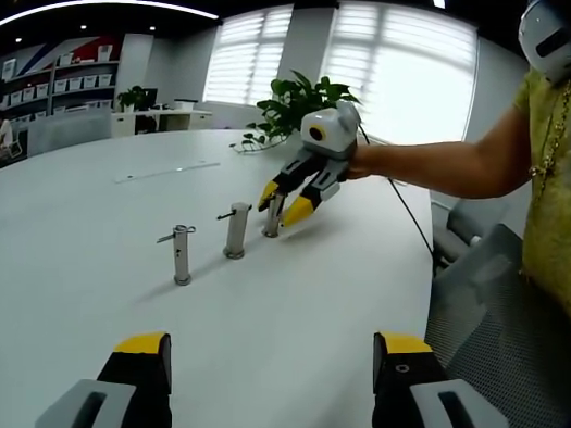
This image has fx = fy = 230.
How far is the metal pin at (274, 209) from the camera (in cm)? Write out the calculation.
Physical size ≈ 6.3 cm
Endpoints: (269, 237), (278, 193)
Size in pixels = √((278 - 269)² + (237 - 193)²) = 45 px
Distance from the camera = focal length · physical size / size in pixels = 230 · 6.3 / 45 = 32.2 cm
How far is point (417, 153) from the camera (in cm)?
28.6
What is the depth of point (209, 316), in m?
0.192
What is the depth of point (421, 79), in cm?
147.2
